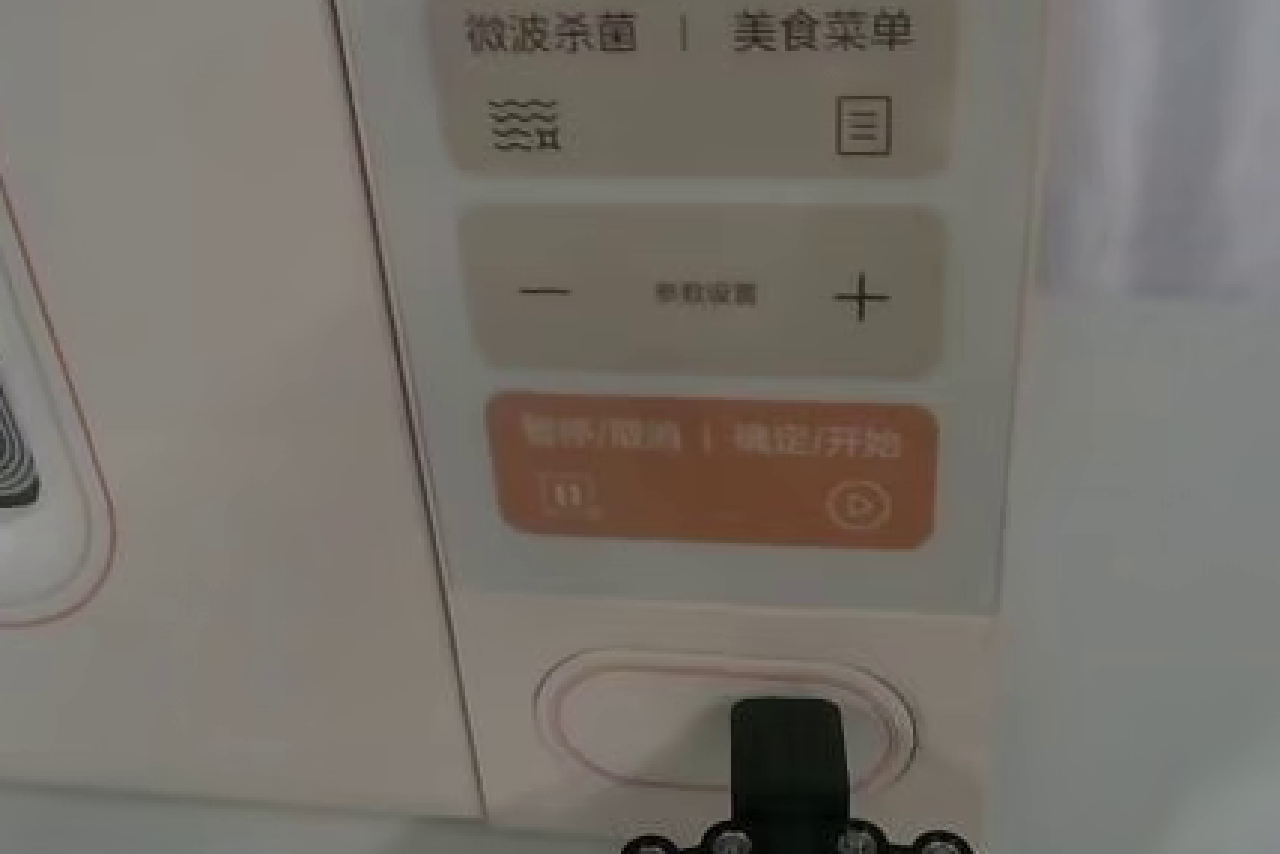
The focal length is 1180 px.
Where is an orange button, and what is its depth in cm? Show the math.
Position in the image: (705, 467)
Edges: (494, 461), (935, 479)
Apparent size = sqrt((935 - 494)^2 + (479 - 461)^2) = 441 px
Physical size ≈ 5.8 cm
Depth = focal length * physical size / apparent size = 1180 * 5.8 / 441 = 15.5 cm
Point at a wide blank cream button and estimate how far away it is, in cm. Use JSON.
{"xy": [672, 715], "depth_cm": 17.6}
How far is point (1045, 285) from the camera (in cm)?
47.7
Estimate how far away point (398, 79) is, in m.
0.134
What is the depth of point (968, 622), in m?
0.162
